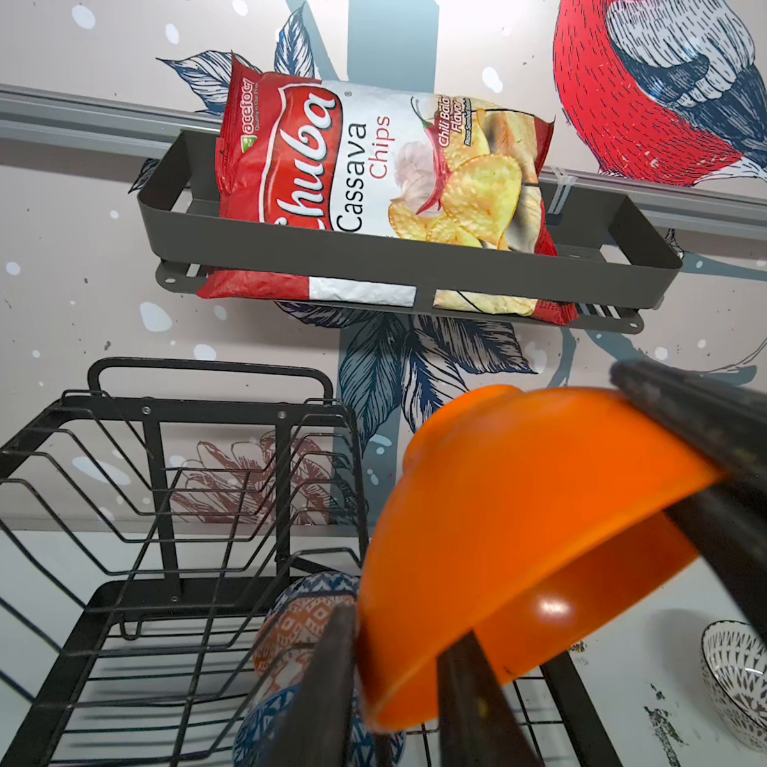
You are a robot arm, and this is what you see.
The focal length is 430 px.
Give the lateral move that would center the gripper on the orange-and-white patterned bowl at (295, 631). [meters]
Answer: 0.074 left
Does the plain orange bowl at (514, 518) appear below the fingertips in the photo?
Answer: no
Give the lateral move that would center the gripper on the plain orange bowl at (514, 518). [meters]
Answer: 0.022 right
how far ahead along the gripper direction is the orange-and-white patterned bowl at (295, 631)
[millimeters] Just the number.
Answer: 152
